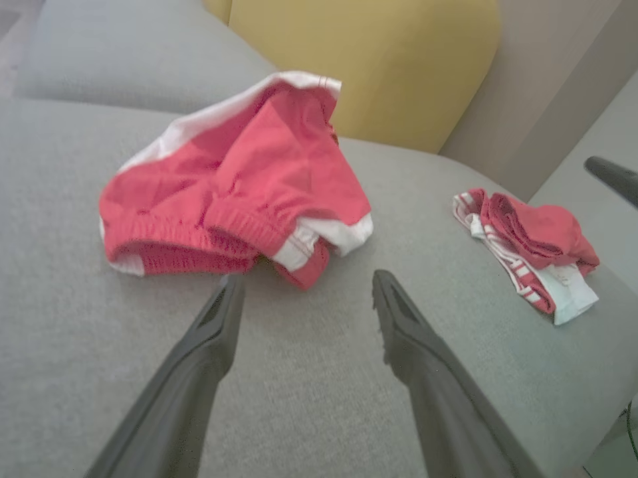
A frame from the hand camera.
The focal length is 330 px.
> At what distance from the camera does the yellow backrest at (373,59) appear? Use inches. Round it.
25 inches.
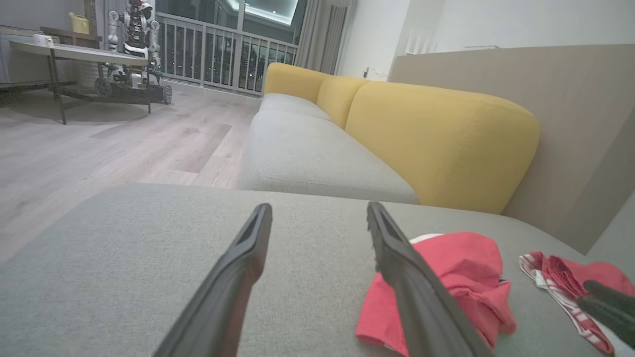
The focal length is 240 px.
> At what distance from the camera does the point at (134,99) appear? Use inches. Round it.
80 inches.
